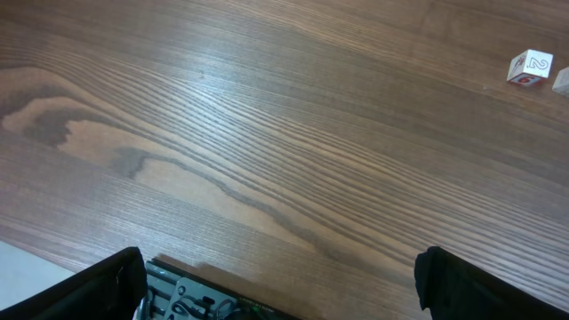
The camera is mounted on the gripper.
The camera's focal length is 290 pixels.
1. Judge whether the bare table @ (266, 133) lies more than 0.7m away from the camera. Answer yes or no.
no
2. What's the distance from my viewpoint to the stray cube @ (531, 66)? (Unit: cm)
34.3cm
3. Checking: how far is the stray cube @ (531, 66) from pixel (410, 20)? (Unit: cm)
15.4cm
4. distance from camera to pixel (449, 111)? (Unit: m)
0.374m
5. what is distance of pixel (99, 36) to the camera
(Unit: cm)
42.1cm
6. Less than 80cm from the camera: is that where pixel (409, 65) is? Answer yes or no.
yes
